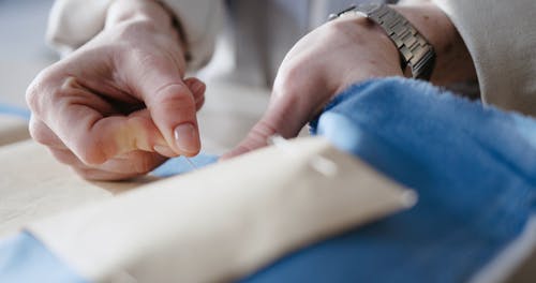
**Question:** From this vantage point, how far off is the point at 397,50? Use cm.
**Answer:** 52 cm

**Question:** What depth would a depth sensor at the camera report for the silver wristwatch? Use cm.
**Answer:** 52 cm

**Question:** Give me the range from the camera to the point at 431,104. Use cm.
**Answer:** 41 cm

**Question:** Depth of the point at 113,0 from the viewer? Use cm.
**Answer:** 72 cm

